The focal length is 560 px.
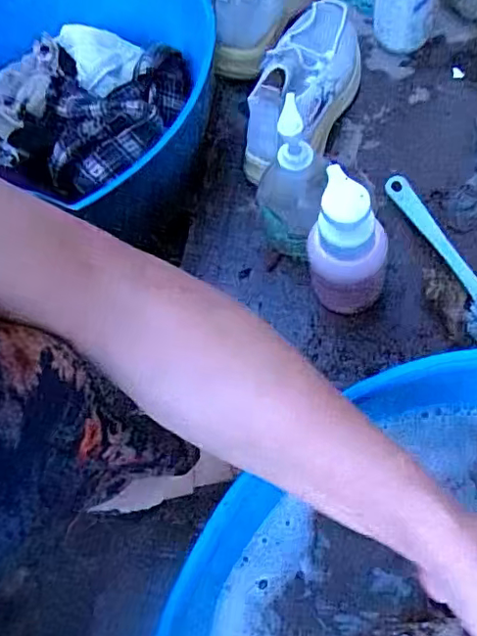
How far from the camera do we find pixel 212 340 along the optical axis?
27.6 cm

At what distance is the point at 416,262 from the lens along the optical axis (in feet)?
1.750

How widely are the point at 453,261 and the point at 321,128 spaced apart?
0.198 meters

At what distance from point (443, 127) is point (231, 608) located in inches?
20.00

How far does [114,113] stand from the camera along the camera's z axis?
22.51 inches

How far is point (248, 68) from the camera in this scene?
0.641 m

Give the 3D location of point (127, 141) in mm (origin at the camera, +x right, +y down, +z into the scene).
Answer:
(-97, -166, 547)

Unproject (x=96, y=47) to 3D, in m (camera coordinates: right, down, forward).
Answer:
(-0.148, -0.297, 0.642)

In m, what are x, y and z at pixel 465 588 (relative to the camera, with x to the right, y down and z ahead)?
(0.102, 0.120, 0.239)

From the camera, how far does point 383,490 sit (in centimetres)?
24.9

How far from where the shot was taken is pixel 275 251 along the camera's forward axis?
55.8 centimetres

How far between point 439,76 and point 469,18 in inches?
3.83

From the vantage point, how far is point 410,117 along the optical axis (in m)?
0.609

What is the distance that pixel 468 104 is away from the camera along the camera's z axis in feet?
1.950

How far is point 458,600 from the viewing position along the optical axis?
9.61 inches

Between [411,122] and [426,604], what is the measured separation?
487 mm
